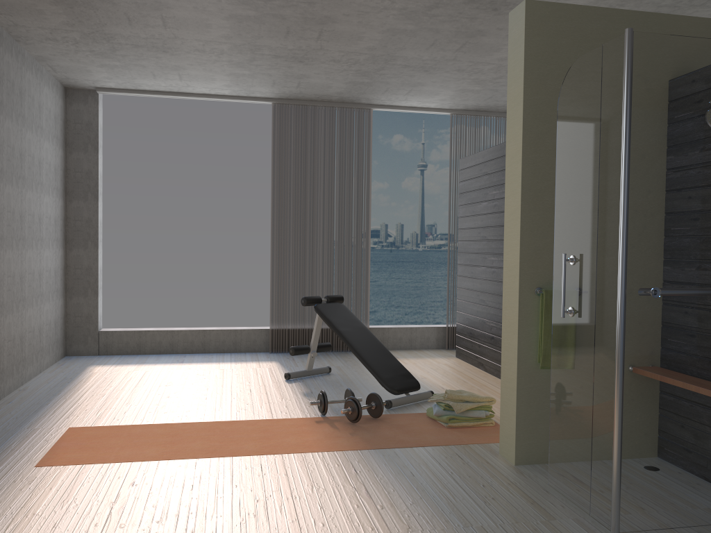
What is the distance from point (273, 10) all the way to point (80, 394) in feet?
10.6

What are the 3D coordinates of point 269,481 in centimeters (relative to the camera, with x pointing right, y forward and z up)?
(-43, 309, -108)

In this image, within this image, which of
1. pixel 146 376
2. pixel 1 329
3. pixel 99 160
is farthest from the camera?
pixel 99 160

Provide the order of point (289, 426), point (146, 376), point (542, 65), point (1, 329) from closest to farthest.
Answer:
point (542, 65)
point (289, 426)
point (1, 329)
point (146, 376)

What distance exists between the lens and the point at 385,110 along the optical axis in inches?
273

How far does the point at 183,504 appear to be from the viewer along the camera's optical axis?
2.80m

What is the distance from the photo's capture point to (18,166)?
4.93m

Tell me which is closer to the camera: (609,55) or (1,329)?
(609,55)

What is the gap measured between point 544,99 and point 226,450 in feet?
8.67

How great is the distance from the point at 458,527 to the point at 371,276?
34.9 metres

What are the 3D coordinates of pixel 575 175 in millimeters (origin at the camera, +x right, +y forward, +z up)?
(1015, 2836, 417)

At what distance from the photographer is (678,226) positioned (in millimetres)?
2544

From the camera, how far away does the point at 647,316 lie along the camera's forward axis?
2531 millimetres

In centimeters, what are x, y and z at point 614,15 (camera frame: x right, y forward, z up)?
(142, 339, 138)

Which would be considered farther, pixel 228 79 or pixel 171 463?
pixel 228 79

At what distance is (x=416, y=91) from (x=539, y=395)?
12.5ft

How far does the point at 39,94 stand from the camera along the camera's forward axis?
5.47 meters

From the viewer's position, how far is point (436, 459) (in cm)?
345

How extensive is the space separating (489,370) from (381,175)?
32.0 metres

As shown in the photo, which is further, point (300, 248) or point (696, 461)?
point (300, 248)

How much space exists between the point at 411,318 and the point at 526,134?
33807 millimetres

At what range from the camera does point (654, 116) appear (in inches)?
98.7

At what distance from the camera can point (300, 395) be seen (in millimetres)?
4880
